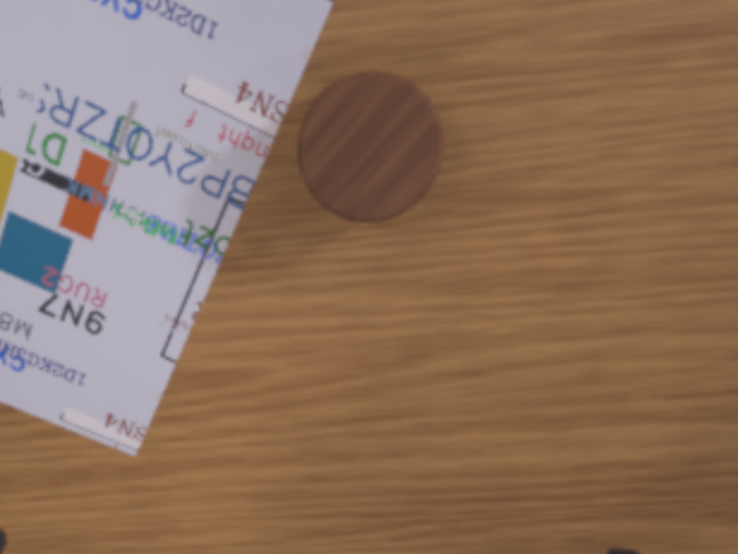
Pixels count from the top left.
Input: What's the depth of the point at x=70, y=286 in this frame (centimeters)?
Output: Approximately 19.1 cm.
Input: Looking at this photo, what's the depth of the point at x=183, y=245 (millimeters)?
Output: I'd estimate 190 mm.
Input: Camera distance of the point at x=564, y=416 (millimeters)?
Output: It's 219 mm away.
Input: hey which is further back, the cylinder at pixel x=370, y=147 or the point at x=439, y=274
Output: Probably the point at x=439, y=274.
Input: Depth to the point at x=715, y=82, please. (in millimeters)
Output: It's about 189 mm away.
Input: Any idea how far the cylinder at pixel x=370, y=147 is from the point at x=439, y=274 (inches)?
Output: They're about 2.1 in apart.
